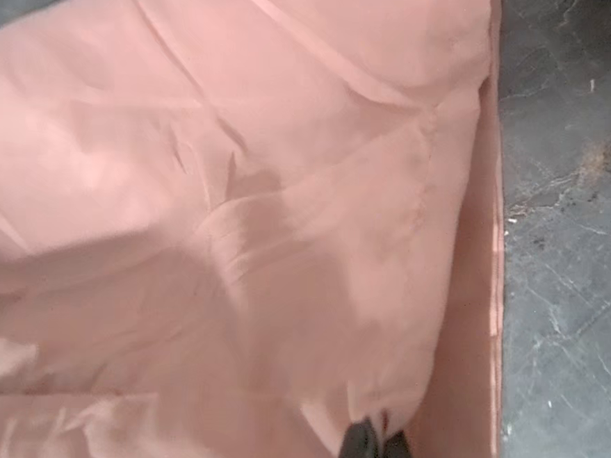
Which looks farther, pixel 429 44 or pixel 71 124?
pixel 71 124

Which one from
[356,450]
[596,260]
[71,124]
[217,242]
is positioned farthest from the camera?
[71,124]

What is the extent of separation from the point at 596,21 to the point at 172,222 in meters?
0.256

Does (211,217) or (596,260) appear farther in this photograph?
(211,217)

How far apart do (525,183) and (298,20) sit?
15.1 centimetres

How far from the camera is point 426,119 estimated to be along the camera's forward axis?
0.231 m

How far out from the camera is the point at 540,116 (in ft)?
0.736

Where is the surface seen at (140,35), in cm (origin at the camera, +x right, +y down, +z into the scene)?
(-9.9, -11.4, 30.2)

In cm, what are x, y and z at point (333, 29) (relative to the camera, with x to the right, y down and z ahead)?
(1.6, -10.3, 25.0)

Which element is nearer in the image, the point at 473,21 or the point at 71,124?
the point at 473,21

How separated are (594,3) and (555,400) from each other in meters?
0.191

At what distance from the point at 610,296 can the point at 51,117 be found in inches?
13.24

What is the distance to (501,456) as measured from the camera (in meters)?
0.237

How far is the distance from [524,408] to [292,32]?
22.5cm

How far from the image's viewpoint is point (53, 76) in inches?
12.57

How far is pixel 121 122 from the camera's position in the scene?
0.301m

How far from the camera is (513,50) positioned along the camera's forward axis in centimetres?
23.0

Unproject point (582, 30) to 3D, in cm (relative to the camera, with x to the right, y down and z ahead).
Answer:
(14.3, -9.6, 21.4)

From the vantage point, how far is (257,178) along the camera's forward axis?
10.63 inches

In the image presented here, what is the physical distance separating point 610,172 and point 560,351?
3.44 inches

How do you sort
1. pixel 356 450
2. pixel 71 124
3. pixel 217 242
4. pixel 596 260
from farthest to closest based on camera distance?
pixel 71 124, pixel 217 242, pixel 596 260, pixel 356 450

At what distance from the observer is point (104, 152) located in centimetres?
30.3

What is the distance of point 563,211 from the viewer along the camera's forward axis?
0.724 ft
